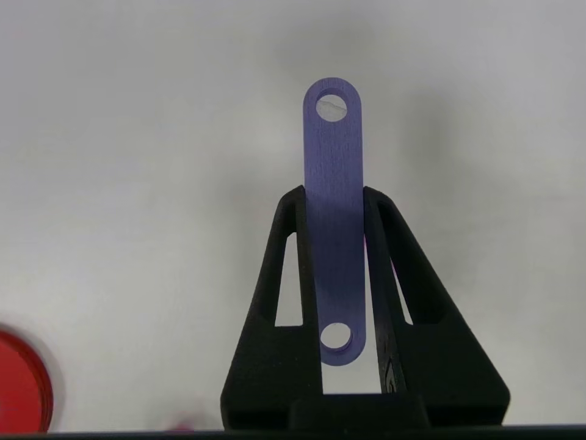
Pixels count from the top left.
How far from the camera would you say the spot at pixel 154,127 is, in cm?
about 19.0 cm
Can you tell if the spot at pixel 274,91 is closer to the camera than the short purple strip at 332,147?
no
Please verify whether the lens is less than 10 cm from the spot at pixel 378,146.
no
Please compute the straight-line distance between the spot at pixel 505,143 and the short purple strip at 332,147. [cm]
about 10.8 cm
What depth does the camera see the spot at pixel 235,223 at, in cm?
about 18.7 cm
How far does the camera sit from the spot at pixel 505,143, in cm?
about 18.1 cm
